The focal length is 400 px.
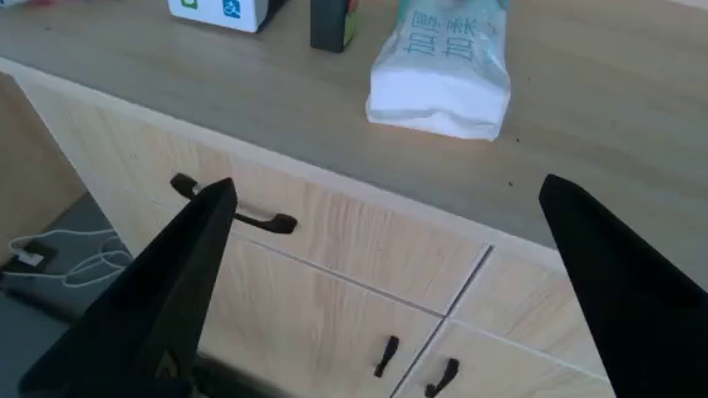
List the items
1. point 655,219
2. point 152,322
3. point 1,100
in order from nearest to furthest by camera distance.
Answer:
point 152,322 → point 655,219 → point 1,100

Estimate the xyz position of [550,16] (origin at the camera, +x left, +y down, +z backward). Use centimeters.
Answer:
(-24.3, -22.6, -49.1)

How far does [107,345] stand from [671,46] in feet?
2.017

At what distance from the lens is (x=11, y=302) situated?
1.201 m

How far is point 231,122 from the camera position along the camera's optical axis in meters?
0.350

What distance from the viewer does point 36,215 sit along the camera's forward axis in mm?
1299

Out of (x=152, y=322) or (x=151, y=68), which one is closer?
(x=152, y=322)

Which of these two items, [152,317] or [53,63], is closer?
[152,317]

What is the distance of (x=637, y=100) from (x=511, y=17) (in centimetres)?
17.3

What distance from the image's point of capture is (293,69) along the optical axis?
39.9cm

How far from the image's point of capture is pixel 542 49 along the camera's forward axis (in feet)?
1.477

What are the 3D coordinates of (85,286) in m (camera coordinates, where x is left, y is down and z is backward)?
(0.819, 0.269, -1.222)

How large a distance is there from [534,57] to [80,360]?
1.595ft

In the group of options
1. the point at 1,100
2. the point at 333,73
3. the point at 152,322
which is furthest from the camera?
the point at 1,100

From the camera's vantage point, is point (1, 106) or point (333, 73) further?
point (1, 106)

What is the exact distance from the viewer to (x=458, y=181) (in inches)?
12.82

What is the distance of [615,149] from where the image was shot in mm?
367

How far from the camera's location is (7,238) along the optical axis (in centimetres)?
125.0

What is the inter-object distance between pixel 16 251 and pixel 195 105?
4.351 feet

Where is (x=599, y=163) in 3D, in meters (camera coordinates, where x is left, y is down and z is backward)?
(-0.220, -0.031, -0.353)

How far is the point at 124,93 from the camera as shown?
0.361m

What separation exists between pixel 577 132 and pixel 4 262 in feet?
5.288

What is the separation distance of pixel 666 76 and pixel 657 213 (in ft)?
0.685
